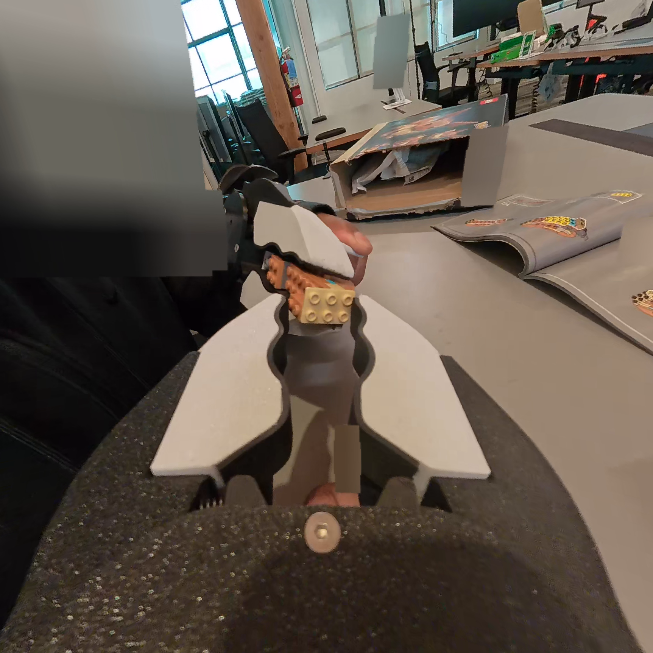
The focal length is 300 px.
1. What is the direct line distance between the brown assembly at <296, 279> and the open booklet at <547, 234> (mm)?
257 mm.
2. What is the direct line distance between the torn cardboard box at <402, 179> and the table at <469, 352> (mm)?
469 mm.
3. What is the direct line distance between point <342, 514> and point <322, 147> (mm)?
1961 mm.
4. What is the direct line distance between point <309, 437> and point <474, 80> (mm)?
4736 mm.
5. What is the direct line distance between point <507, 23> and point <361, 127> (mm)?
3903 mm.
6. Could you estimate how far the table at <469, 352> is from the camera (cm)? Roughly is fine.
25 cm.
